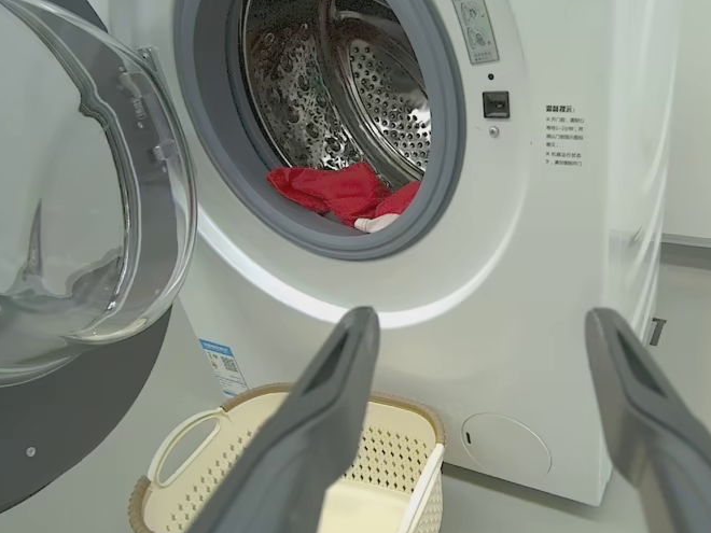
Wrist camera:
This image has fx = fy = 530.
Tell me which of the surface at 144,513 and the surface at 448,62 sits nearer to the lens.
the surface at 448,62

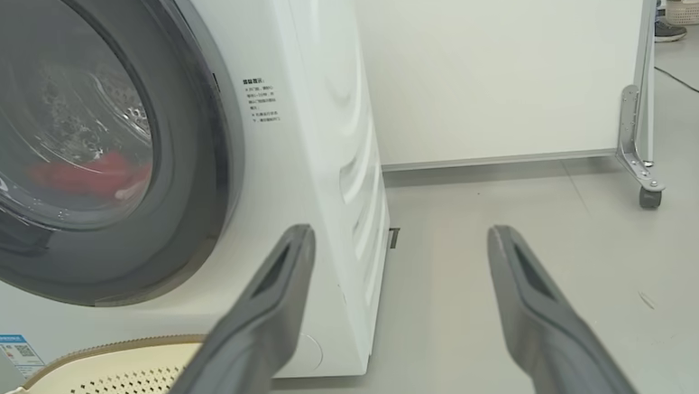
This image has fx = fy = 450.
Tell me which of the surface at 247,204 and the surface at 24,331 sits nearer to the lens.
the surface at 247,204

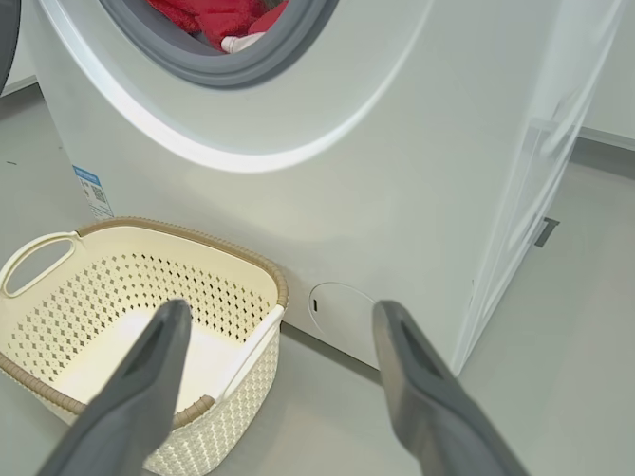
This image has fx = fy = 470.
Tell me which of the surface at 345,266 and the surface at 543,338 sits nearer to the lens.
the surface at 345,266

